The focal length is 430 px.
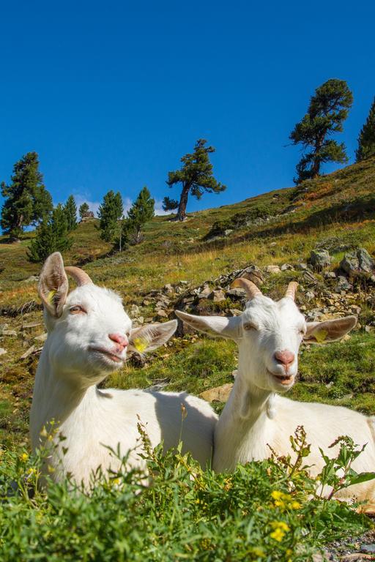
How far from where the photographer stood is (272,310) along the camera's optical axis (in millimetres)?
4324

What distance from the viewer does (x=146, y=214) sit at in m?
58.0

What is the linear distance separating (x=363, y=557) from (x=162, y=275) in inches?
678

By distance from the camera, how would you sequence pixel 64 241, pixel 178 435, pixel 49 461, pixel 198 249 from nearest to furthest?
pixel 49 461
pixel 178 435
pixel 198 249
pixel 64 241

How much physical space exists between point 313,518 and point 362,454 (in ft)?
9.87

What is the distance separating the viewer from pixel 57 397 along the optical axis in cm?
348

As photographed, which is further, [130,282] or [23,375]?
[130,282]

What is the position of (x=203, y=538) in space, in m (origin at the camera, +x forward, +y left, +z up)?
(1.61, -0.06, -0.96)

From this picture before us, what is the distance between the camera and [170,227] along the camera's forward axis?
61156 millimetres

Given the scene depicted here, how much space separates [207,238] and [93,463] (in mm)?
38498

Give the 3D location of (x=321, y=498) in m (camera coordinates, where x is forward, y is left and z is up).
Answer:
(2.53, -0.78, -1.27)

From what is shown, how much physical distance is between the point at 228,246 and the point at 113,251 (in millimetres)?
34950

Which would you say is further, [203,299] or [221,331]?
[203,299]

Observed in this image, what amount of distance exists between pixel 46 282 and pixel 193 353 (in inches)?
262

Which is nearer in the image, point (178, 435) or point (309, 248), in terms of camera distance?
point (178, 435)

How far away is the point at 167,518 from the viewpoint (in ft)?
6.56

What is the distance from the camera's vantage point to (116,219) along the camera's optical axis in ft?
215

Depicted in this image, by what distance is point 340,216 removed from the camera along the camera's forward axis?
24594 millimetres

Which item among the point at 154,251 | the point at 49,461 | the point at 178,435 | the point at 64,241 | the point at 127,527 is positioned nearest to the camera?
the point at 127,527

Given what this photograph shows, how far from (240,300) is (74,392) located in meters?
8.46

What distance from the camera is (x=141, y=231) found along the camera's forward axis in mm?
62125

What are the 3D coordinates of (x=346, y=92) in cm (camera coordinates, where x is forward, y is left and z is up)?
(5688, -2095, 2480)

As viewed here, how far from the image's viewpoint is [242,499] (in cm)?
206
